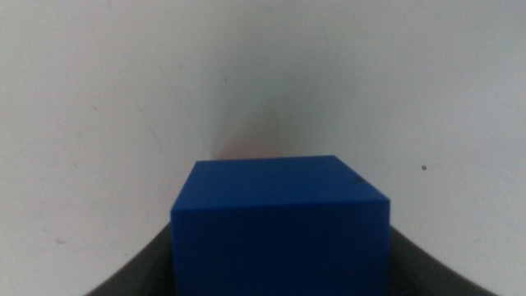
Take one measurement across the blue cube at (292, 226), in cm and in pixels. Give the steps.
Physical span ≈ 5.7 cm
Endpoints: (171, 226), (389, 226)
Span in the image = 389 - 171 = 218 px
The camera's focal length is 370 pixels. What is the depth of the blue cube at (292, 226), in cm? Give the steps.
Depth = focal length · physical span / span in the image = 370 · 5.7 / 218 = 9.7 cm
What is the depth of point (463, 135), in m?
0.26
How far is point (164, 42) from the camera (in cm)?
23.4
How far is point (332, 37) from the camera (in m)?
0.25
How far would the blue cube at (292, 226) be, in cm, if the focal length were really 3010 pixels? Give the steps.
Depth = focal length · physical span / span in the image = 3010 · 5.7 / 218 = 78.7 cm
